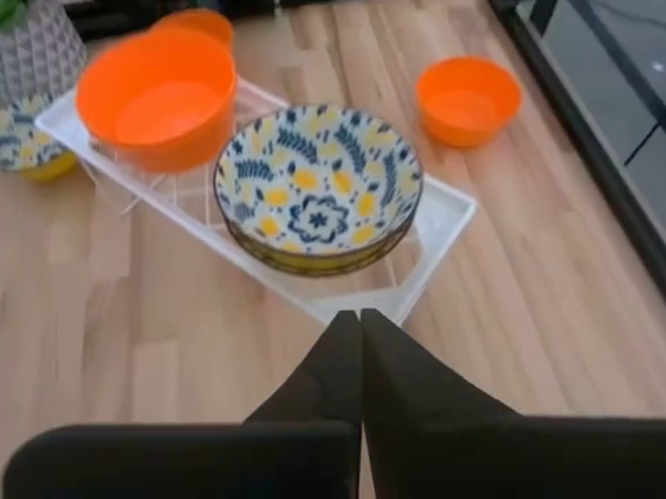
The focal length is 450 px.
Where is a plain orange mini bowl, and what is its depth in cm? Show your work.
Position in the image: (468, 90)
Edge pixels: (419, 101), (519, 101)
Size in pixels = 519 - 419 = 100 px
Physical size ≈ 11.5 cm
Depth = focal length × physical size / size in pixels = 450 × 11.5 / 100 = 51.8 cm
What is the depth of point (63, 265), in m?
0.490
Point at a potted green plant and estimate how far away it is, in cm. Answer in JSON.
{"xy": [15, 39], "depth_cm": 50.3}
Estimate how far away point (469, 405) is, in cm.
6.3
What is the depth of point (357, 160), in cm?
30.0
